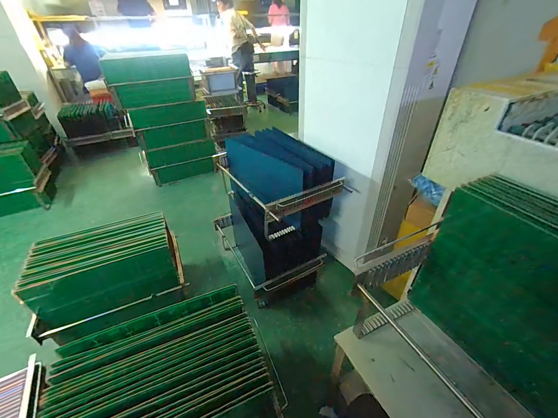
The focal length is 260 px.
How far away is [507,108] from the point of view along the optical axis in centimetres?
67.9

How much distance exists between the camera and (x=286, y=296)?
142.4 centimetres

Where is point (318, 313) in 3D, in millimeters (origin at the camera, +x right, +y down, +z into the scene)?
(219, 582, 1443)

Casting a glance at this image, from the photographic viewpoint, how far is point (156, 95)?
2.227 meters

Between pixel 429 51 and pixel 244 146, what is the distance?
89.5 cm

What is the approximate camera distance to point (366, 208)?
4.745 feet

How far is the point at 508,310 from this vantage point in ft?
1.938

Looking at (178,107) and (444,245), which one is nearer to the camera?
(444,245)

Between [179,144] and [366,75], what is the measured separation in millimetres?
1911

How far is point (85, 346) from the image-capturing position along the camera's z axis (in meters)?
0.791

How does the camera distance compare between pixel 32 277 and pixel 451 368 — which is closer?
pixel 451 368

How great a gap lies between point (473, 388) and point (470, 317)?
177 millimetres

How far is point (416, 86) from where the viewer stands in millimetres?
1099

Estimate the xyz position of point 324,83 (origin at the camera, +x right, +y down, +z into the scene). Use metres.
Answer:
(0.235, -0.657, 1.360)

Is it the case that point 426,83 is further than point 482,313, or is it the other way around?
point 426,83

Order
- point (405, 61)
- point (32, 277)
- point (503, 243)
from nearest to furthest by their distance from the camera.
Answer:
point (503, 243) < point (405, 61) < point (32, 277)

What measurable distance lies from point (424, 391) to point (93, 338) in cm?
94.1

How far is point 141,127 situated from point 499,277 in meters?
2.622

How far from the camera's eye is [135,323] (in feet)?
2.817

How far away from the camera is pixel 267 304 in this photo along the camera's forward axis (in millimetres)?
1395

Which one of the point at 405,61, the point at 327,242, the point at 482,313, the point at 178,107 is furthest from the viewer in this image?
the point at 178,107

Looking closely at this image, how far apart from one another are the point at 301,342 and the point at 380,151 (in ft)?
3.414

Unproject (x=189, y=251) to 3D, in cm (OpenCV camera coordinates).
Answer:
(-65.4, 31.4, 191.5)
